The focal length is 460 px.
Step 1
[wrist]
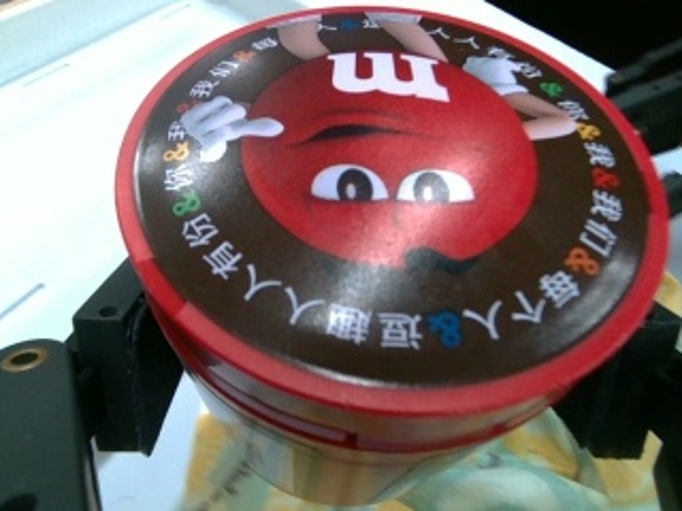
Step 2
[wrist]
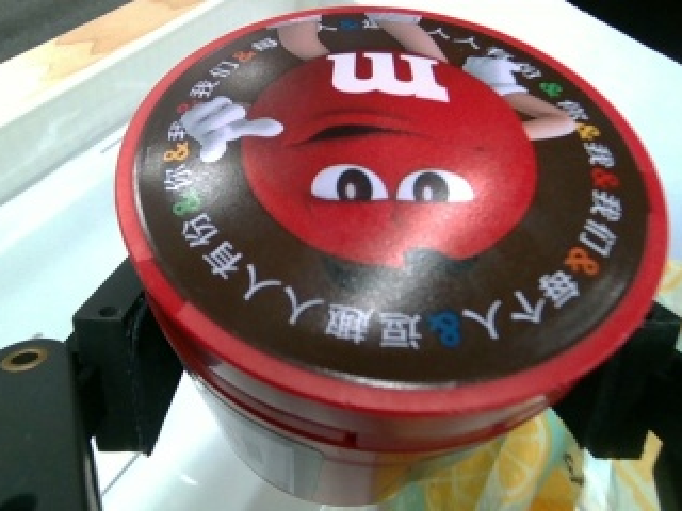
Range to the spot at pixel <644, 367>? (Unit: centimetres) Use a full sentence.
The z-distance from the camera to the spot at pixel <644, 367> is 7.6 cm.
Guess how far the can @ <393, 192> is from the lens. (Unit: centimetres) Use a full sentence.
The can @ <393, 192> lies at roughly 6.1 cm from the camera.
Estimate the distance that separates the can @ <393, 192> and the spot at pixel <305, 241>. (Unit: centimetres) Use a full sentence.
Taking depth into account, the can @ <393, 192> and the spot at pixel <305, 241> are 1.4 cm apart.
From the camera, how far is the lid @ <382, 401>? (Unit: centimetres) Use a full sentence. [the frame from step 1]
Judging by eye, the lid @ <382, 401> is 4.6 cm from the camera.
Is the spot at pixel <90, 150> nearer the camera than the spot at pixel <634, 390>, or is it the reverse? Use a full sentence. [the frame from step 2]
Of the spot at pixel <90, 150> and the spot at pixel <634, 390>, the lower depth value goes to the spot at pixel <634, 390>.
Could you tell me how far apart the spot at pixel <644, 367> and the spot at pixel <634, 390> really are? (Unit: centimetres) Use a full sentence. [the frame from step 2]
The distance from the spot at pixel <644, 367> to the spot at pixel <634, 390> is 0.4 cm.
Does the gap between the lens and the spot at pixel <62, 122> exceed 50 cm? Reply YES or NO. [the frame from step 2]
NO
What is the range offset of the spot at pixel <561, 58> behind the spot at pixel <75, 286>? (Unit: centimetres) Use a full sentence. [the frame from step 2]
The depth of the spot at pixel <561, 58> minus the depth of the spot at pixel <75, 286> comes out to 18.3 cm.
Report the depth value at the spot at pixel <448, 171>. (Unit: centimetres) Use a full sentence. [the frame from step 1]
The camera is separated from the spot at pixel <448, 171> by 6.2 cm.
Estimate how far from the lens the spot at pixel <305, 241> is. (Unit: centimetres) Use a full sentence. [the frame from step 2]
The image puts the spot at pixel <305, 241> at a depth of 5.6 cm.
